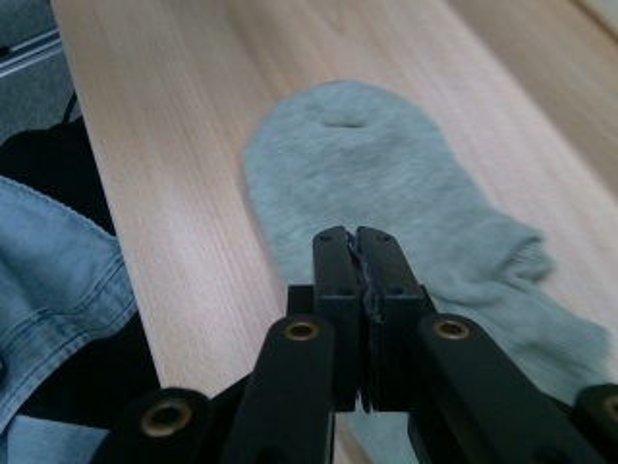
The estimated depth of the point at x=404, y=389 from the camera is 7 cm.
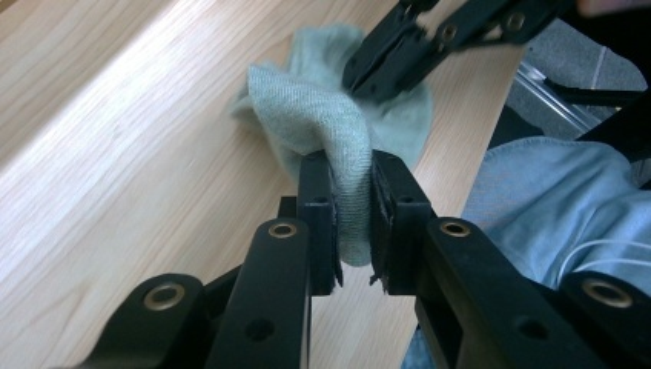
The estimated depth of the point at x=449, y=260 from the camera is 6 cm.
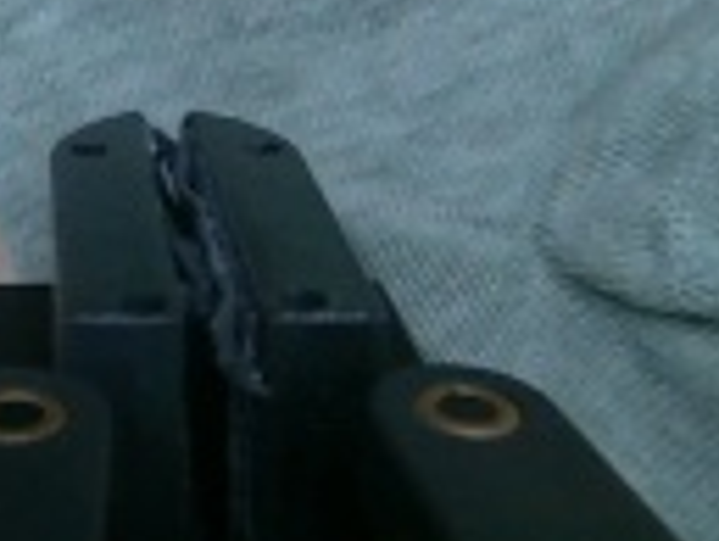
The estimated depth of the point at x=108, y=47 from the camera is 11 cm.
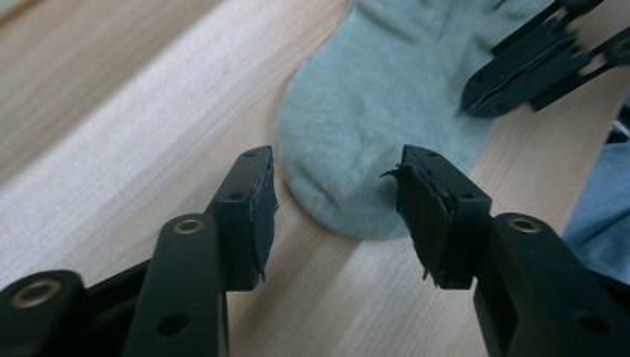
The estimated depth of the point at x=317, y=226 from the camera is 12 cm.
